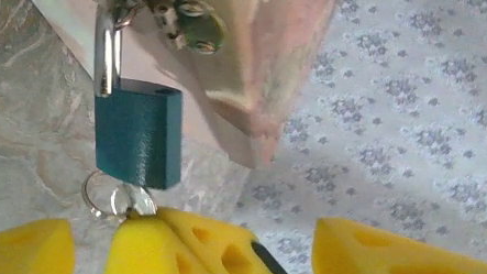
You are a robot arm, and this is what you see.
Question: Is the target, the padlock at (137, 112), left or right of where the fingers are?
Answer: Left

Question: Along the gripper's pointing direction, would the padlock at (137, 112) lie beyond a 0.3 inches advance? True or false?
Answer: True

